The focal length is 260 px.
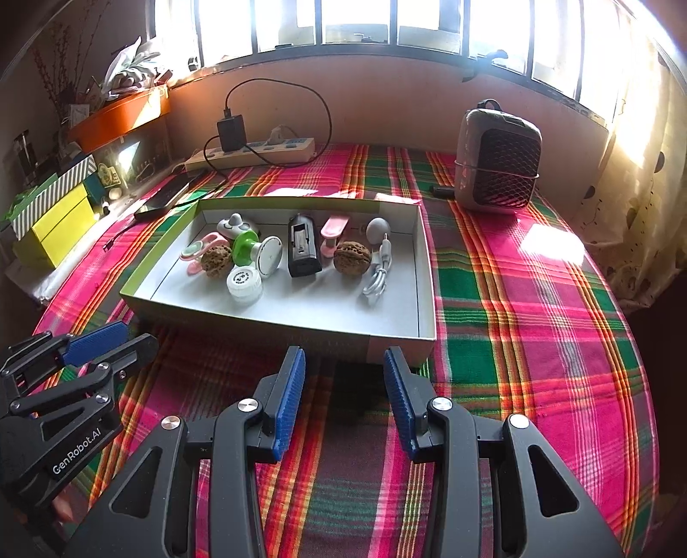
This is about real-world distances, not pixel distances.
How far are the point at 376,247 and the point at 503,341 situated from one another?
0.136m

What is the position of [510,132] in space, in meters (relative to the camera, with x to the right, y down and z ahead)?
(0.188, -0.173, 0.212)

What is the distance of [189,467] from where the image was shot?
5.5 cm

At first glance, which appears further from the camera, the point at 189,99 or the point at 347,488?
the point at 189,99

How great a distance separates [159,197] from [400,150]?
0.443m

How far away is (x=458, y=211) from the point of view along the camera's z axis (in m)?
0.296

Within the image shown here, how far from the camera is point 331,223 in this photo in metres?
0.230

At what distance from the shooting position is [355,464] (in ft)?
0.401

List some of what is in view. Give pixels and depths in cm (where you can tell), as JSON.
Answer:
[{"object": "barred window", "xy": [352, 21]}, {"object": "power strip", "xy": [290, 152], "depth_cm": 39.2}, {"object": "plaid cloth", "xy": [536, 309], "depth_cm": 18.9}]

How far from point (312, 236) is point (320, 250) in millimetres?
14

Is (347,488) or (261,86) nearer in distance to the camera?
(347,488)

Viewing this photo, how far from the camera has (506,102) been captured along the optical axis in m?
0.340

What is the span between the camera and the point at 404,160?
0.417m

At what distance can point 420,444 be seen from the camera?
0.213ft

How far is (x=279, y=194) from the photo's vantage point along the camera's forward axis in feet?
1.034

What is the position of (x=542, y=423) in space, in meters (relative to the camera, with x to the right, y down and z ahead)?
(0.136, 0.092, 0.123)

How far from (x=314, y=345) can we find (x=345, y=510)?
10.0cm

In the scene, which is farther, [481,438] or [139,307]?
[139,307]
